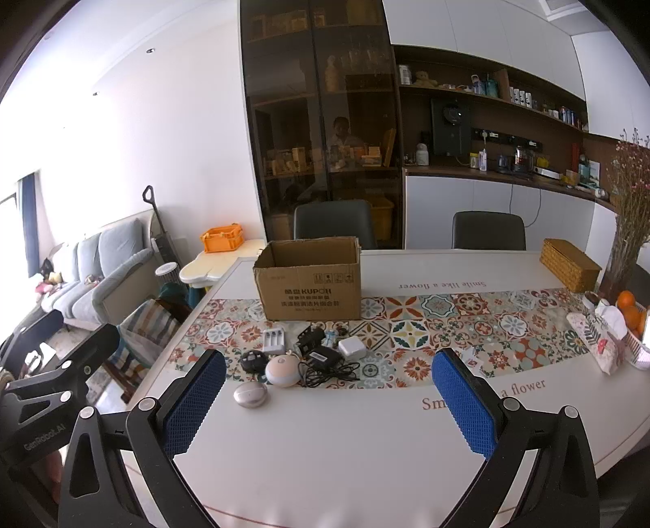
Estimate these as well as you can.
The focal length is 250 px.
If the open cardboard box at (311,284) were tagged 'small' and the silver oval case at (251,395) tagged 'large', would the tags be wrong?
Yes.
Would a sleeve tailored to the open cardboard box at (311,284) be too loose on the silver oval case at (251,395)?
Yes.
